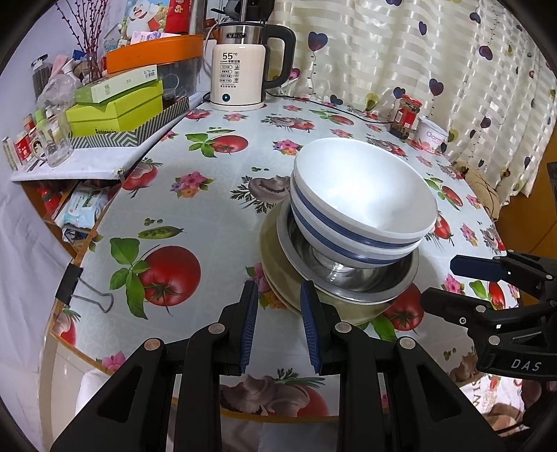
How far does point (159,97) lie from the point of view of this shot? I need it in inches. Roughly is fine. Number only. 14
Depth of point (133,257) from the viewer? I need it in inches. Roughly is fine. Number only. 8
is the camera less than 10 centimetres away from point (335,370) Yes.
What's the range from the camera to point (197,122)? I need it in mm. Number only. 399
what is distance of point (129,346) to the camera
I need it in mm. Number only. 137
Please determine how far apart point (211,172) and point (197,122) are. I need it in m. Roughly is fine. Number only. 0.21
